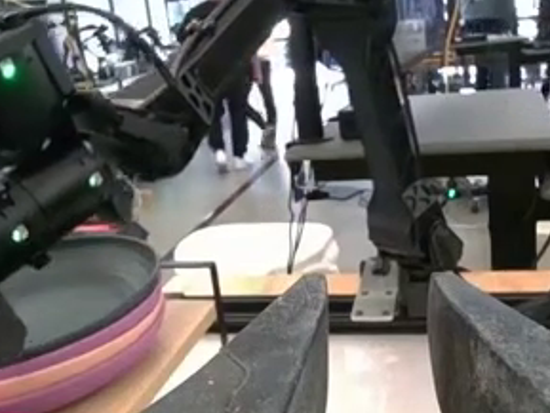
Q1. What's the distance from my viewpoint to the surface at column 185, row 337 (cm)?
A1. 46.1cm.

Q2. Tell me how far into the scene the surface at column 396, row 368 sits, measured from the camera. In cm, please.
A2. 63.6cm.

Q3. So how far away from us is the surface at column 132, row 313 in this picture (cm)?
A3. 40.0cm.

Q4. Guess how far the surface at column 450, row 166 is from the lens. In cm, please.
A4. 96.1cm.

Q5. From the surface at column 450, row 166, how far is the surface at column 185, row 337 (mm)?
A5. 629mm.

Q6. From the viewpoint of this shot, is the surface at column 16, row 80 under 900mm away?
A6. Yes.

